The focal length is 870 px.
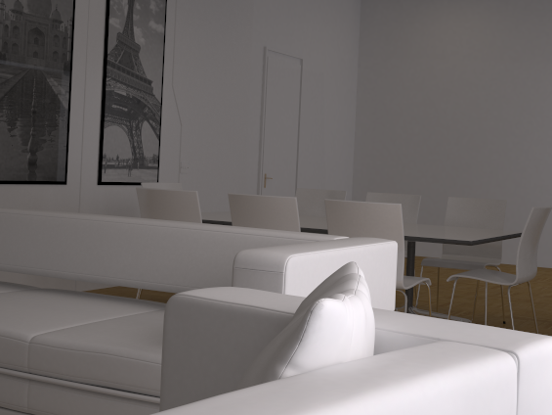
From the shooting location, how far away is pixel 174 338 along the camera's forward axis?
5.74 ft

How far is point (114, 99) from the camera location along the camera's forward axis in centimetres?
752

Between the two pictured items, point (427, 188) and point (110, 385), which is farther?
point (427, 188)

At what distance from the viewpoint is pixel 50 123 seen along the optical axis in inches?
273

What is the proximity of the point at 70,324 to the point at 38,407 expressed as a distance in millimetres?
311

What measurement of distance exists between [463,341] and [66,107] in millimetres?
6125

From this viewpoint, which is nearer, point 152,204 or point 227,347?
point 227,347

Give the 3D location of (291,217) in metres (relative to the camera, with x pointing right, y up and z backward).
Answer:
(0.09, -0.06, -5.09)

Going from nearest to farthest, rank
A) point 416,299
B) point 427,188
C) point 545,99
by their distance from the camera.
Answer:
point 416,299 → point 545,99 → point 427,188

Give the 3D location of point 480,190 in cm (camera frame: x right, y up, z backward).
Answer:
(264, 22, -1101)

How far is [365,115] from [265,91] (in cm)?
243

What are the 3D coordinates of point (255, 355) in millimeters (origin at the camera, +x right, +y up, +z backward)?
(-36, -270, -1609)

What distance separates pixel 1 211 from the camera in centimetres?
392

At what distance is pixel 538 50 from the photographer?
10.6 m

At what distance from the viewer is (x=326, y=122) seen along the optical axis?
36.8 feet

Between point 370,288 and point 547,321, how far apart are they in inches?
162

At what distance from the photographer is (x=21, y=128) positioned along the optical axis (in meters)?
6.69

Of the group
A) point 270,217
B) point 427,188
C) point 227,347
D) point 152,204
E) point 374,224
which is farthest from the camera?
point 427,188

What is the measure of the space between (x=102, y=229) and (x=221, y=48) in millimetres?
5485

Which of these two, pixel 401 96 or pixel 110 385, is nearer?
pixel 110 385

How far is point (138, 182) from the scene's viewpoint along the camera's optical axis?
25.8ft

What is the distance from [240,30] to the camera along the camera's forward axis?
9.10m

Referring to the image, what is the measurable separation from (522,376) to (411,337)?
193mm
